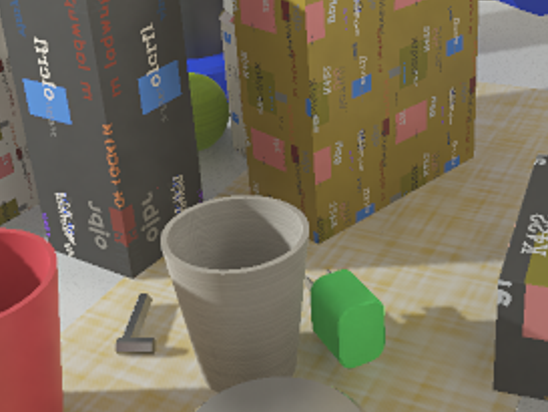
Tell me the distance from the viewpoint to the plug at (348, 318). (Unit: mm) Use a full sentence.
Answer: The distance from the camera to the plug at (348, 318) is 444 mm.
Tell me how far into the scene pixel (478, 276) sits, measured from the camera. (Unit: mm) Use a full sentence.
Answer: Pixel (478, 276) lies at roughly 522 mm from the camera.
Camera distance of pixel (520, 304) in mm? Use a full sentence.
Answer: The image puts pixel (520, 304) at a depth of 409 mm.
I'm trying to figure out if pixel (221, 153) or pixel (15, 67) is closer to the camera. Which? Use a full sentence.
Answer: Of pixel (221, 153) and pixel (15, 67), the shallower in depth is pixel (15, 67).
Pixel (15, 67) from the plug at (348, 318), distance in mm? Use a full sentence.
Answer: Pixel (15, 67) and the plug at (348, 318) are 238 mm apart.
